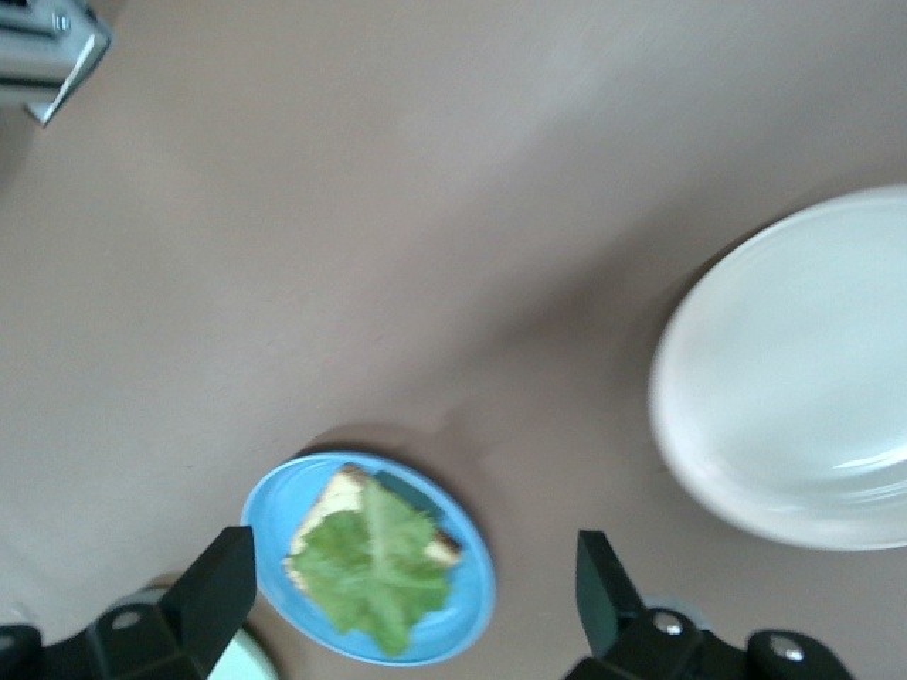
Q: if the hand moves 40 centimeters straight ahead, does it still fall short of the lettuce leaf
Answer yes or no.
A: No.
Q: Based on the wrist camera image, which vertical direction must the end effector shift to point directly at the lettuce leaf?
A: down
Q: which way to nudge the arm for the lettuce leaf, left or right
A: left
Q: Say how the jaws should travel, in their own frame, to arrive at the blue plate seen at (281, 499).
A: 12.3 centimeters left, 9.1 centimeters down, 25.1 centimeters forward.
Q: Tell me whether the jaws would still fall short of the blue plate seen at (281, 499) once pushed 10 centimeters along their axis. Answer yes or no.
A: Yes.
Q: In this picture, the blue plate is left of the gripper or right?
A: left
